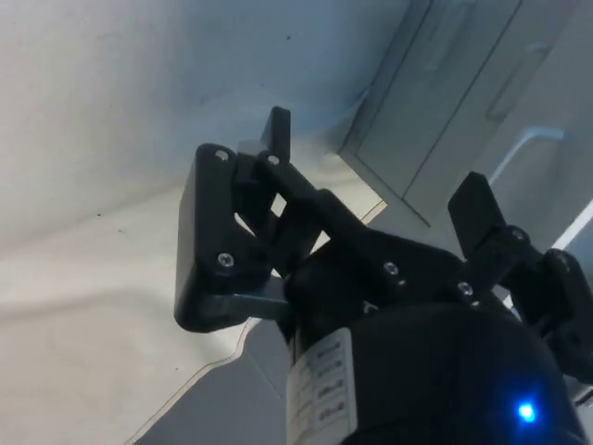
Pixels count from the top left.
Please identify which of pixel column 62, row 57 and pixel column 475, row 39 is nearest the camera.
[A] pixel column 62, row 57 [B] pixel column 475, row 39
A

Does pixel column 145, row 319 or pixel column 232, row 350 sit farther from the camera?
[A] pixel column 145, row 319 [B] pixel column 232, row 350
B

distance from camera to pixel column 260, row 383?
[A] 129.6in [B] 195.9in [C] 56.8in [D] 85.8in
C

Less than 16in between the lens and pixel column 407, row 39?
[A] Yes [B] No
B

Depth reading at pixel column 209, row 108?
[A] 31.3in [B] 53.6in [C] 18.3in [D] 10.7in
C

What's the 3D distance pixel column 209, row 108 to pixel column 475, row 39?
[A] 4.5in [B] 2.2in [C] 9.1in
C

